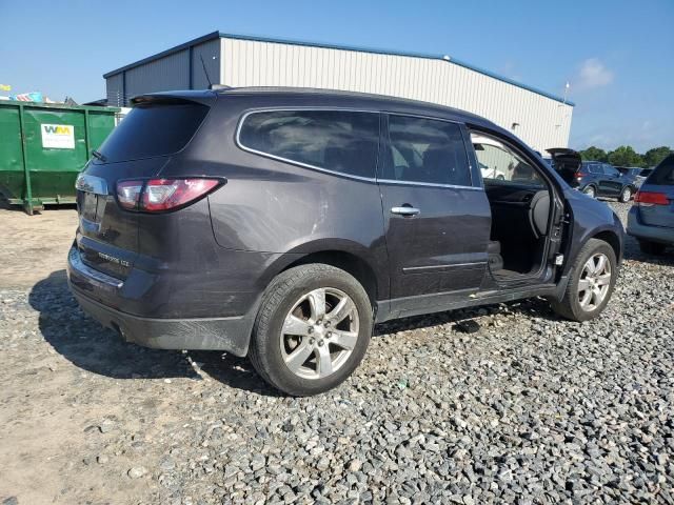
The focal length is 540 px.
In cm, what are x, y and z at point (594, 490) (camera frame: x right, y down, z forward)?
(123, 114, 255)

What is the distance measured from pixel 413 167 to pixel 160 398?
2.20 metres

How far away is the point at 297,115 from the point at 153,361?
6.45 feet

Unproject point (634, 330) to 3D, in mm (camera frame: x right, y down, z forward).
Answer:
(2728, 719, 4914)

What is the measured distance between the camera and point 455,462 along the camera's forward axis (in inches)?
107

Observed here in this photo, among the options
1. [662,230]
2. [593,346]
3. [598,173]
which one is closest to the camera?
[593,346]

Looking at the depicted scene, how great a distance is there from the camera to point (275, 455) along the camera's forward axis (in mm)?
2721

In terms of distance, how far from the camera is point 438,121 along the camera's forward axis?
3.90 meters

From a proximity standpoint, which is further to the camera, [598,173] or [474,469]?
[598,173]

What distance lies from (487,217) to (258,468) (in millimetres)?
2411

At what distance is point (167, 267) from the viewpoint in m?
2.76

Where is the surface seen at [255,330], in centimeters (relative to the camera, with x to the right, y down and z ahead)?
(-46, 44, 303)

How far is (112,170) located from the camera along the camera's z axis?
3113mm

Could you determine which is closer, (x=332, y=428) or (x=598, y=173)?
(x=332, y=428)

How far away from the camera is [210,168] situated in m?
2.82

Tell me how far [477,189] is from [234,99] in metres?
1.93

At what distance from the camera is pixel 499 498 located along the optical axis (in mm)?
2465

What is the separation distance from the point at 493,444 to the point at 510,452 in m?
0.10

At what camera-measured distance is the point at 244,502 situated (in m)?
2.35

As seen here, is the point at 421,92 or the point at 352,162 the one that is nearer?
the point at 352,162

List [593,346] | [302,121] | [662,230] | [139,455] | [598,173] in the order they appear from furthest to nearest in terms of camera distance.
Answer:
[598,173] > [662,230] > [593,346] > [302,121] > [139,455]

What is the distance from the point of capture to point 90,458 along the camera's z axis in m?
2.63

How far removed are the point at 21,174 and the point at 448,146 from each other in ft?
31.9
